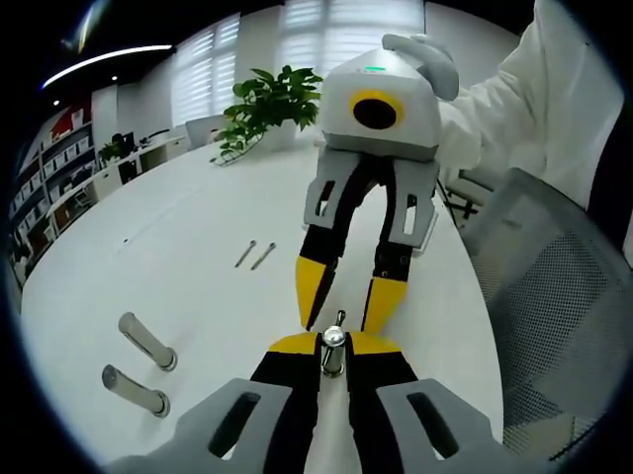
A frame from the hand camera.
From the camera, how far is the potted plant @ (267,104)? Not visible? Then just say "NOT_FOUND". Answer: 0.613 m
